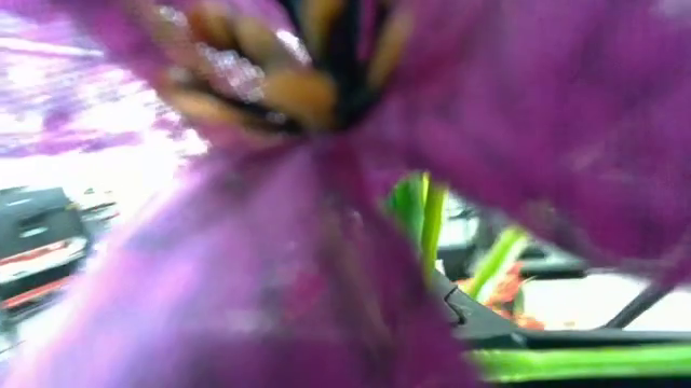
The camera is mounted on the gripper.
In the real scene, point x=628, y=363 and point x=52, y=243 are separated by 331 cm, point to point.
Measured from the camera, point x=614, y=348 is 4 cm away.
Point x=612, y=344 has a depth from the camera of 4 cm.
The distance between the lens and point x=52, y=243 is 251 cm.
How much farther point x=28, y=249 is than point x=565, y=344 from the camera: 240 cm.
Point x=628, y=363 has a depth from the camera of 4 cm.
